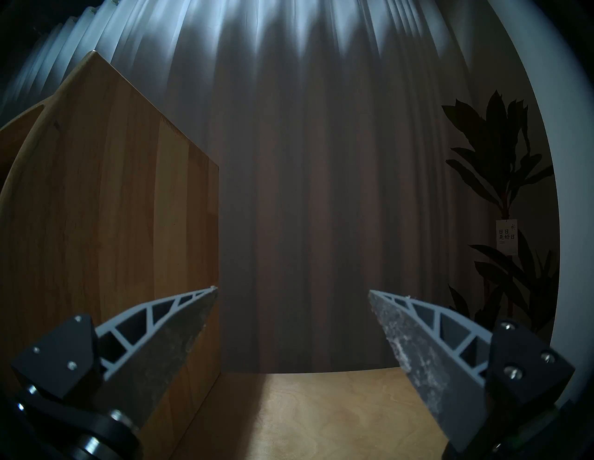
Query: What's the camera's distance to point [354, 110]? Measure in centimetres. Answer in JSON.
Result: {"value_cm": 97.2}
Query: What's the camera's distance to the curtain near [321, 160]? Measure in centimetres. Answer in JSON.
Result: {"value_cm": 95.8}
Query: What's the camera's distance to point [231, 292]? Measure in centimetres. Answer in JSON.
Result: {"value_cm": 90.9}
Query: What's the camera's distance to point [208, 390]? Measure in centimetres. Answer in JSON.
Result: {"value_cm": 33.2}
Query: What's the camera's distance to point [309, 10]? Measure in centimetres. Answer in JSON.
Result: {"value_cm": 101.6}
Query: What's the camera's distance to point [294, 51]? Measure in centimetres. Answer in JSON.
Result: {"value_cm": 100.8}
